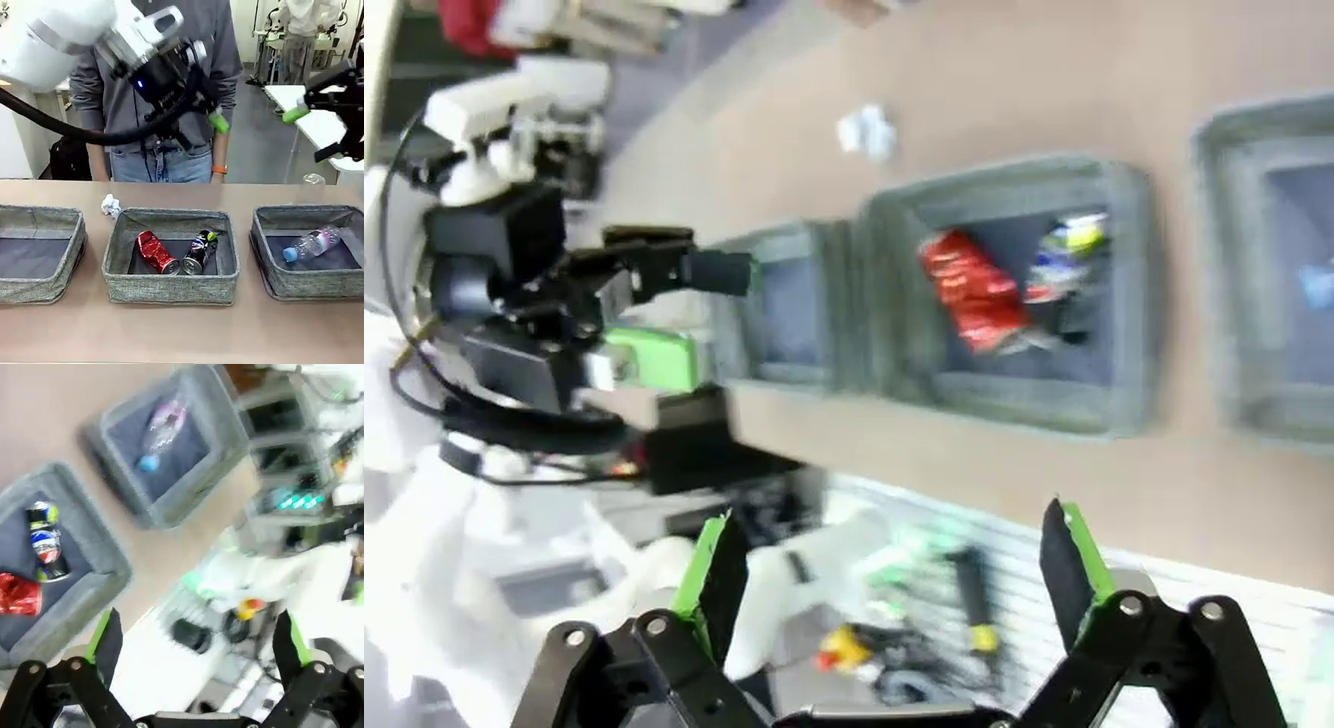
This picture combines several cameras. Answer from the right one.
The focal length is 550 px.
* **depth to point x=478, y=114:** 18.8 cm.
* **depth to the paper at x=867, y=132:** 60.7 cm.
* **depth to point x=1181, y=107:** 35.5 cm.
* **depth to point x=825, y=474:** 231.4 cm.
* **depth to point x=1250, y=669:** 7.5 cm.
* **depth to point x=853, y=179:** 67.6 cm.
